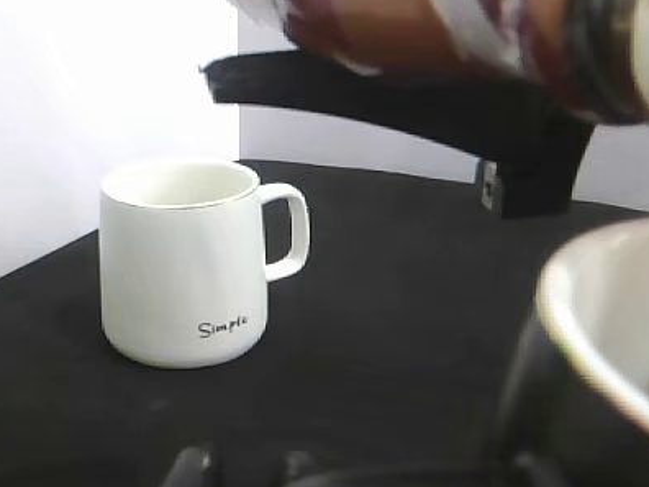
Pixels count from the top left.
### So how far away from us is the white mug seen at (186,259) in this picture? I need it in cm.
The white mug seen at (186,259) sits about 37.6 cm away.

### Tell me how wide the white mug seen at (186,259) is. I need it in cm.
The white mug seen at (186,259): about 11.7 cm.

